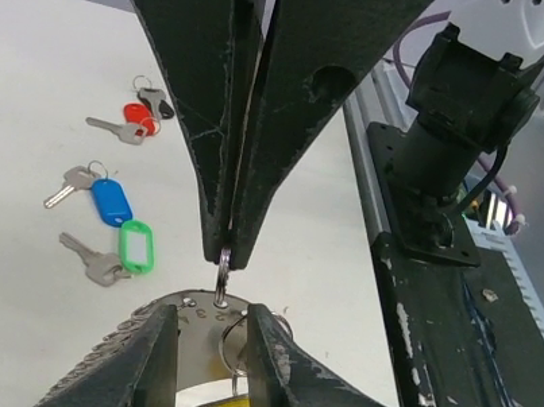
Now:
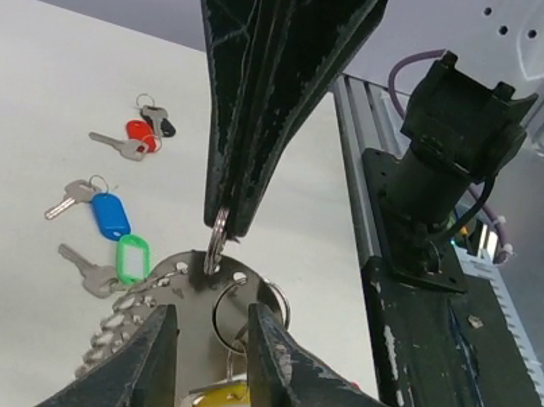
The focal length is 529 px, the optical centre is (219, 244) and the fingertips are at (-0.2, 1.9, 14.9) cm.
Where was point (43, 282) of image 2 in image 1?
[46, 272]
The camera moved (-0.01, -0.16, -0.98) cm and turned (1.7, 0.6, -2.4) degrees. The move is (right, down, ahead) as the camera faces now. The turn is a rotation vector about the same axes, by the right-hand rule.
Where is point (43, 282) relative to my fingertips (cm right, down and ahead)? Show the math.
Match in image 1: (46, 272)
Lens distortion: small
Corrected for the turn = (46, 272) rotated by (-1.7, -0.6, 2.4) degrees = (38, 280)
Shift in x = 38 − 43 = -5 px, too small to triangulate
Depth ≈ 32.9 cm
Right of the camera = (x − centre x) × depth / focal length = (43 − 219) × 32.9 / 529 = -10.9 cm
Down from the camera = (y − centre y) × depth / focal length = (282 − 244) × 32.9 / 529 = 2.4 cm
Offset = (right, down, depth) − fingertips = (-10.9, 2.4, 32.9) − (-0.2, 1.9, 14.9) = (-10.7, 0.5, 18.0) cm
Between the fingers? no
